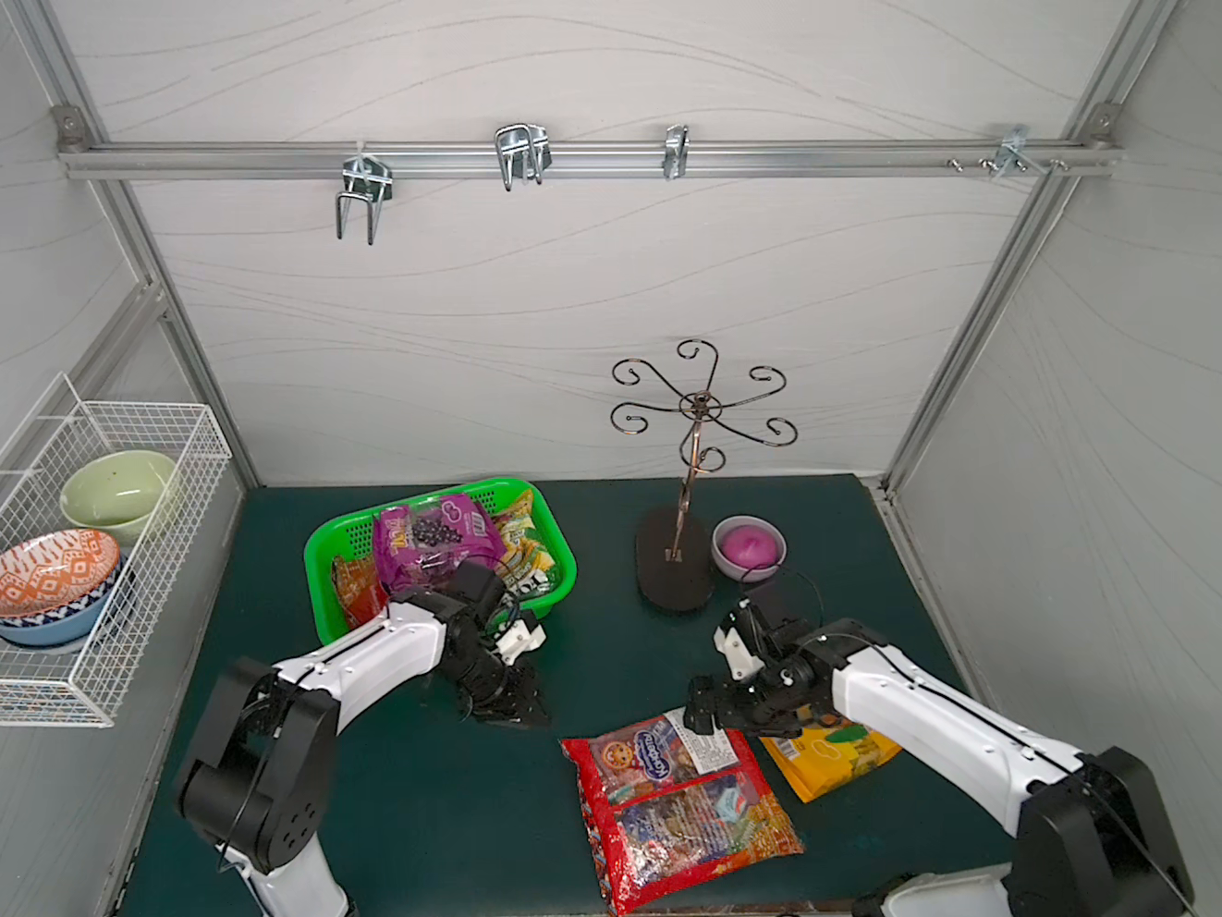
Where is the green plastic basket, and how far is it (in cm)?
(358, 538), 107.9 cm
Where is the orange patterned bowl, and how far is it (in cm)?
(47, 569), 65.1 cm
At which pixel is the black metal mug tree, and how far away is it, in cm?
(677, 556), 110.9 cm
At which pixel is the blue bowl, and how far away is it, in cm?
(74, 624), 57.9 cm
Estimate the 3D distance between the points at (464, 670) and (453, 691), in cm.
3.2
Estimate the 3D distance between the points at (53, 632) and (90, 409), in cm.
31.6
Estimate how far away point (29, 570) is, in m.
0.640
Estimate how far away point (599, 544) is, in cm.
103.4
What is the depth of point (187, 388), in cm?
106.8
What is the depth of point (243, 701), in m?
0.485
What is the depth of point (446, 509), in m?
1.058
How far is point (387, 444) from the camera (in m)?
1.187
